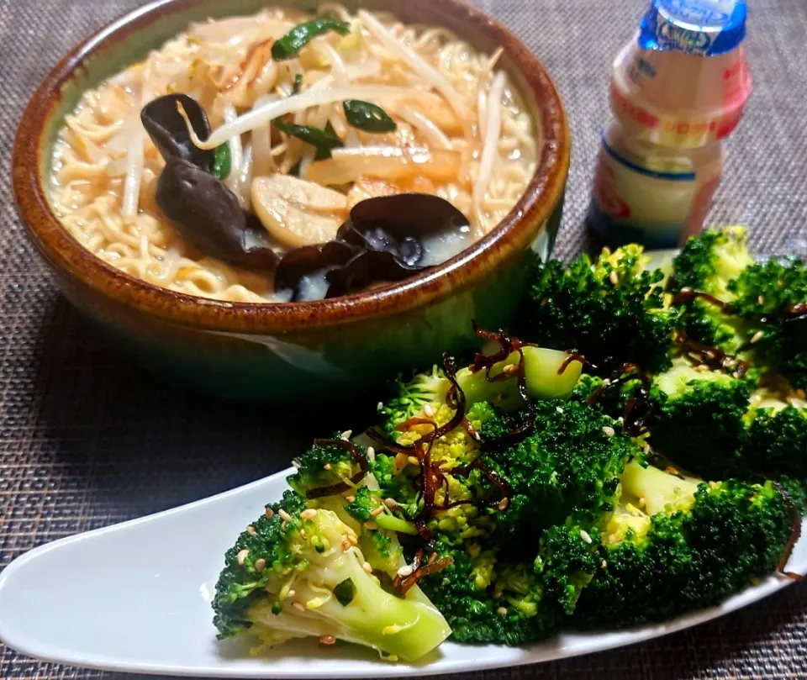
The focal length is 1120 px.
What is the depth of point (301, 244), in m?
0.314
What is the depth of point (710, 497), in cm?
28.1
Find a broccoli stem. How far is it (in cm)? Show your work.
Pixel: (537, 379)
Edge pixels: (461, 387), (581, 369)
Apparent span = √((581 - 461)² + (387 - 369)²) = 121 px
Physical span ≈ 3.2 cm
Depth = focal length · physical span / apparent span = 1120 · 3.2 / 121 = 29.6 cm
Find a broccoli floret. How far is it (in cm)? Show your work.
Pixel: (317, 587)
Edge pixels: (226, 554), (446, 636)
Apparent span = √((446 - 226)² + (636 - 554)²) = 235 px
Physical span ≈ 5.6 cm
Depth = focal length · physical span / apparent span = 1120 · 5.6 / 235 = 26.7 cm
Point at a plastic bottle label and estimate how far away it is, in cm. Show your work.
Pixel: (646, 202)
Edge pixels: (594, 193), (707, 212)
Apparent span = √((707 - 594)² + (212 - 193)²) = 115 px
Physical span ≈ 3.6 cm
Depth = focal length · physical span / apparent span = 1120 · 3.6 / 115 = 35.1 cm
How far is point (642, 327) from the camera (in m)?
0.310
